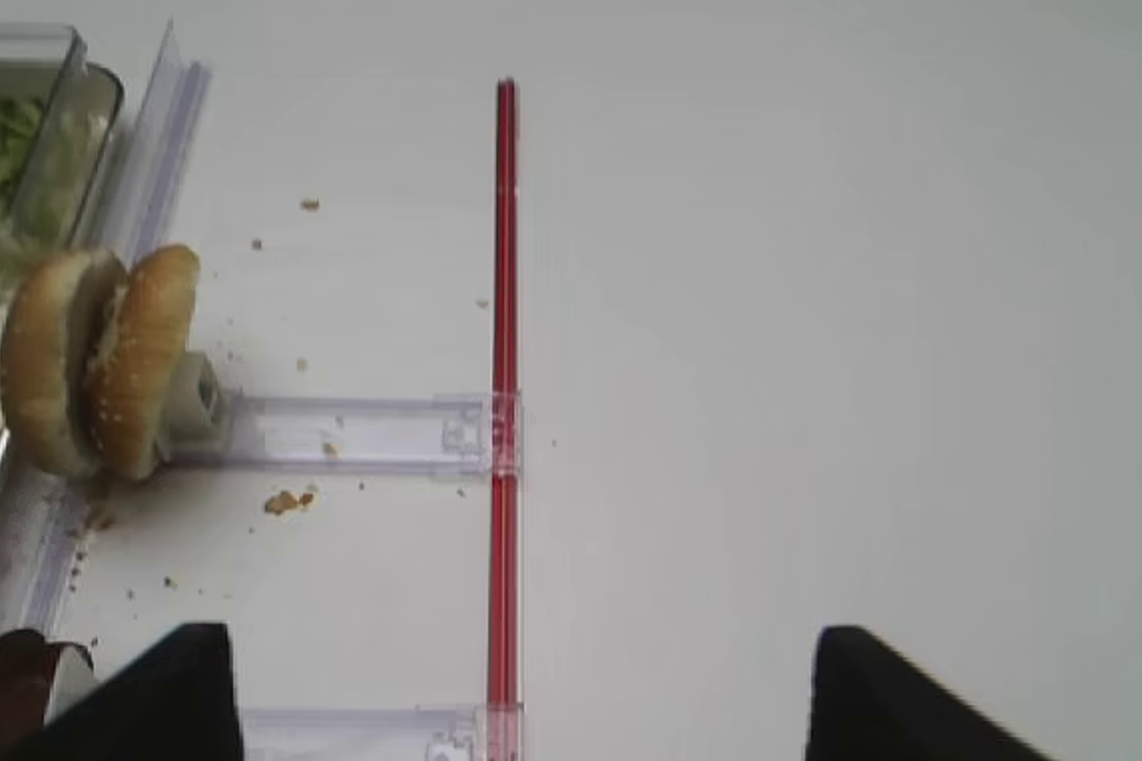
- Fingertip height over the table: 214 mm
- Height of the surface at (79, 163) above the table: 16 mm
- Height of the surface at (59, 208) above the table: 16 mm
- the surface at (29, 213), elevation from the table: 31 mm
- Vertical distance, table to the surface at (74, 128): 25 mm
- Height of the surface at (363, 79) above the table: 0 mm
